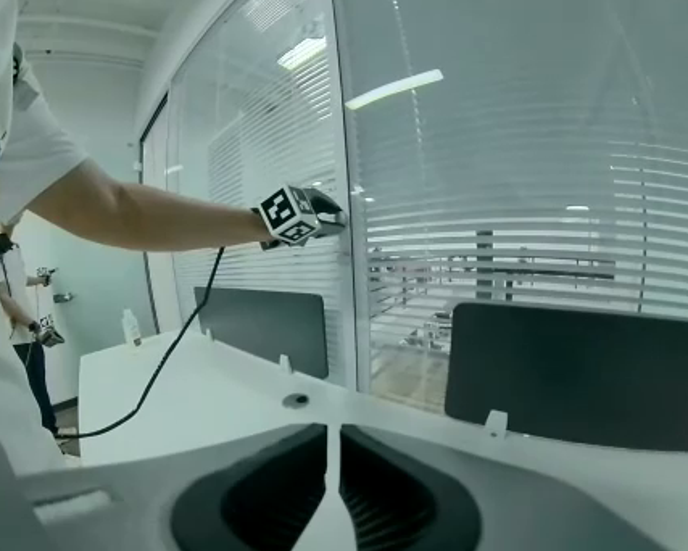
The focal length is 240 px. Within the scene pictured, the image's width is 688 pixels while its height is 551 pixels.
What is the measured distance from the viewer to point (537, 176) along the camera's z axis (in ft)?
1.14

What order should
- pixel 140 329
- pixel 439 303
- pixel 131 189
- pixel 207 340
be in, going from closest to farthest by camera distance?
pixel 131 189 → pixel 439 303 → pixel 207 340 → pixel 140 329

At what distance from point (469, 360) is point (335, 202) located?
435 mm

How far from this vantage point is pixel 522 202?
368mm

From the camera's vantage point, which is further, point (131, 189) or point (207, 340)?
point (207, 340)

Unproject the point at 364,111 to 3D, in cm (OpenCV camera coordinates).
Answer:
(5.1, -38.1, 51.9)

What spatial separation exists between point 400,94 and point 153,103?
2130 mm

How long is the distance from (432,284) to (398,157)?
27.4 cm

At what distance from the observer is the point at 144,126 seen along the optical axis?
1.61 meters

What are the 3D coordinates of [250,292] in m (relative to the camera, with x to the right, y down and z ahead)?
(-0.308, 0.053, 0.768)

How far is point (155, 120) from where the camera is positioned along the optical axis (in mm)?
1497

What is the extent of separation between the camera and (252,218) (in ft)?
1.32

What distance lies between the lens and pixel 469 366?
0.40 m

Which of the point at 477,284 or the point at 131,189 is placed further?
the point at 477,284

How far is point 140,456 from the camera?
0.31 m

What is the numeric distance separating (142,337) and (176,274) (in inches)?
51.92

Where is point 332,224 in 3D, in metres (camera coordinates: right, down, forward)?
(-0.024, -0.109, 0.517)

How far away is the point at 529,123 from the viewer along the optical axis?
34.2cm

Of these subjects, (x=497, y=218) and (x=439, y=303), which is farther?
(x=439, y=303)

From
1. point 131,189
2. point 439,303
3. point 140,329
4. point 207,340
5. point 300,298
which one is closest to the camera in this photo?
point 131,189

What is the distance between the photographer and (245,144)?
2.526 ft

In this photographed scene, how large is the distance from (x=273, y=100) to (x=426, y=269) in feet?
2.27

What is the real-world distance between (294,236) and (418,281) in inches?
10.20
